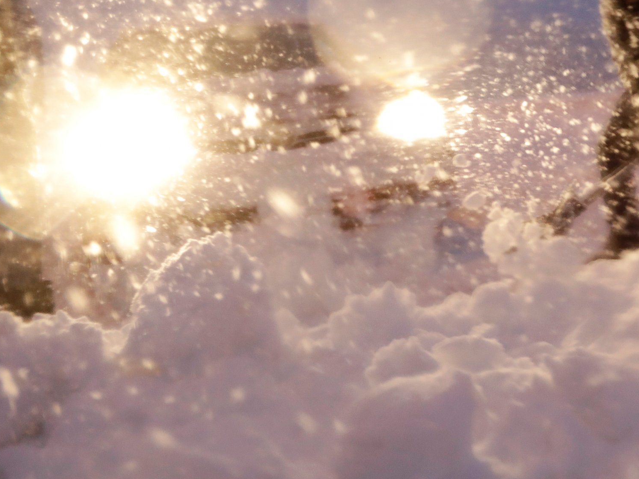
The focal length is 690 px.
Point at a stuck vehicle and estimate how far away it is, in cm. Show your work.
Location: (237, 141)
Opposite edges: (51, 154), (452, 128)
Span in pixels = sqrt((452 - 51)**2 + (154 - 128)**2) = 402 px
True span ~ 181.4 cm
Distance from the camera = focal length * true span / span in pixels = 690 * 181.4 / 402 = 311.4 cm
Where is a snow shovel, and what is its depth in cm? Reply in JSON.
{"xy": [597, 189], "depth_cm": 285.9}
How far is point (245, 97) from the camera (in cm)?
338.9
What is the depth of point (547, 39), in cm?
306.2
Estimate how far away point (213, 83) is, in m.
3.195
